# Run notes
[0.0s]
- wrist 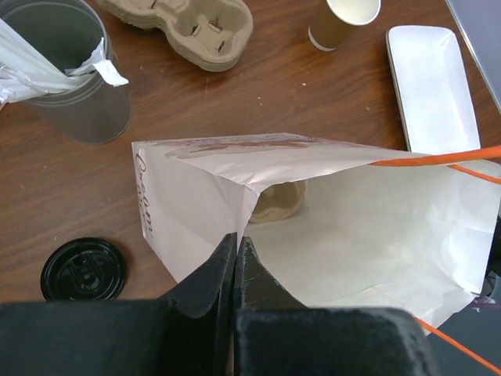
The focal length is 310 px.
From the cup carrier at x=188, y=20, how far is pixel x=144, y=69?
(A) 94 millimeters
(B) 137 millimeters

A

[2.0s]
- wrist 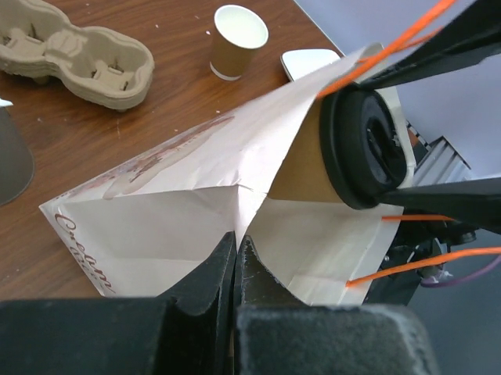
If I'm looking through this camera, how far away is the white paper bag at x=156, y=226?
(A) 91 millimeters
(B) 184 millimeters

B

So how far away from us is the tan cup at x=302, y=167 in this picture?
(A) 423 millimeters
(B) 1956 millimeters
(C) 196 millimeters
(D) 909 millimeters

C

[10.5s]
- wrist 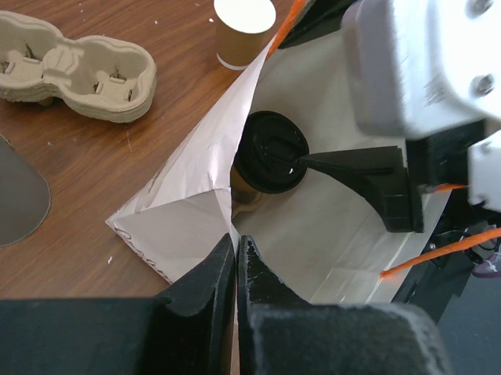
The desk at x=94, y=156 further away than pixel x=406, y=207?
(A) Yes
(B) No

A

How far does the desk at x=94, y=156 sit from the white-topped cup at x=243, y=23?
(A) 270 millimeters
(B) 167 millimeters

A

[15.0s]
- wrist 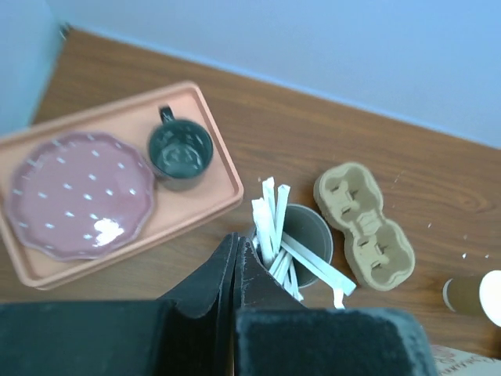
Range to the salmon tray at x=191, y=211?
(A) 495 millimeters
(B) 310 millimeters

A

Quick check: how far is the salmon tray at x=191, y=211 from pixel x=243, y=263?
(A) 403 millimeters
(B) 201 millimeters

A

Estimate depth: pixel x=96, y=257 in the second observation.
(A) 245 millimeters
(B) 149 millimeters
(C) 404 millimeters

A

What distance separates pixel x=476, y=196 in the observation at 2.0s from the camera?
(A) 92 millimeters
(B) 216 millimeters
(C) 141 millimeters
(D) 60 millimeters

C

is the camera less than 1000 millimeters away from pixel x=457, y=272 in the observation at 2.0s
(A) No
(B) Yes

B

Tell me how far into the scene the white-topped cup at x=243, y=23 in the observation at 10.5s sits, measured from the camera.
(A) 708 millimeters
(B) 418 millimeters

B

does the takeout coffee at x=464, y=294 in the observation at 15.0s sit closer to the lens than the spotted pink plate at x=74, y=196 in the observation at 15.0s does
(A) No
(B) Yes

A

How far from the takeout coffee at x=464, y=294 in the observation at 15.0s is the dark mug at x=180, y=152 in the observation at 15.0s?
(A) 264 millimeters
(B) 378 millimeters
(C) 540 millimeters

C

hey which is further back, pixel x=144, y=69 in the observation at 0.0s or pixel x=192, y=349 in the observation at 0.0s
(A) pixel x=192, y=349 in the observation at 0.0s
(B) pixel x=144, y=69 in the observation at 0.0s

B

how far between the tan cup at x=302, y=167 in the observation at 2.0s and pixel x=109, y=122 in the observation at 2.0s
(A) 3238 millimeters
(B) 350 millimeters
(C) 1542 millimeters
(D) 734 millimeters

B

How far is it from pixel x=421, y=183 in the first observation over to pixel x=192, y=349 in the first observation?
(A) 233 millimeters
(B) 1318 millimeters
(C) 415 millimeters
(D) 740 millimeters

A

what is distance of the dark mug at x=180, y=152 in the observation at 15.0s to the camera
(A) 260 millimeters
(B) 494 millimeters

B

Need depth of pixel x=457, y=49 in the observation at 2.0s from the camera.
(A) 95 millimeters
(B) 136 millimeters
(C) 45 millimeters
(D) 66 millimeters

B

